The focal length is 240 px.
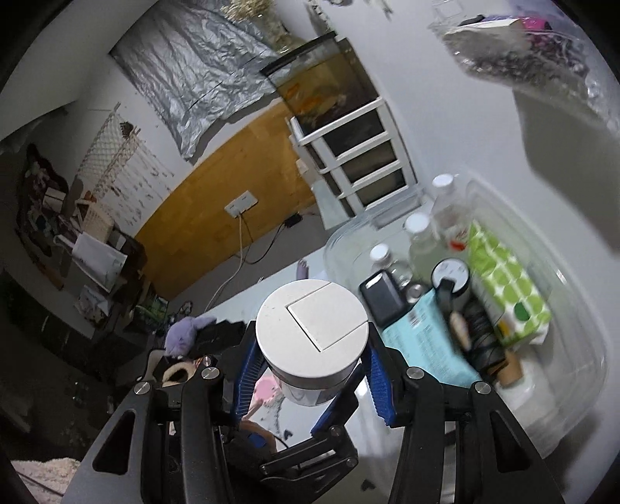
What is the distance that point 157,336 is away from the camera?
56.16 inches

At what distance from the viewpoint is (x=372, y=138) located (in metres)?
0.503

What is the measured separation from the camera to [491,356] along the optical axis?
236 millimetres

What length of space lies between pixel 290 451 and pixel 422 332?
204 mm

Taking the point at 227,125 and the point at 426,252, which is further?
the point at 227,125

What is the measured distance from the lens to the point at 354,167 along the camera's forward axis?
0.561 m

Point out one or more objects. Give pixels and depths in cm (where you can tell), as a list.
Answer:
- green-dotted tissue pack [504, 287]: 21.4 cm
- light blue box [422, 341]: 25.1 cm
- clear plastic container [574, 310]
- black case [382, 297]: 32.3 cm

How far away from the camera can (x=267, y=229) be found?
128.7 cm

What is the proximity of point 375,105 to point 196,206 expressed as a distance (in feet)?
3.391

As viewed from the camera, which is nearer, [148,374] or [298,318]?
[298,318]

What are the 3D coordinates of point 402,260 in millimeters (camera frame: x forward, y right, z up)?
(365, 145, 9)

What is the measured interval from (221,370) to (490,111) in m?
0.306

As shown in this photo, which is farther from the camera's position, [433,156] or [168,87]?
[168,87]

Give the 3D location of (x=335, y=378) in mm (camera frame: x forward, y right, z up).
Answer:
(87, 9, -44)

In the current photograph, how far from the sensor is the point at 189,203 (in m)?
1.115

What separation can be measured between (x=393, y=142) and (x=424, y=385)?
0.587 meters

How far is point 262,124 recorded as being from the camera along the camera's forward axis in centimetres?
89.9

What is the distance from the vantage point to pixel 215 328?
69.6 cm
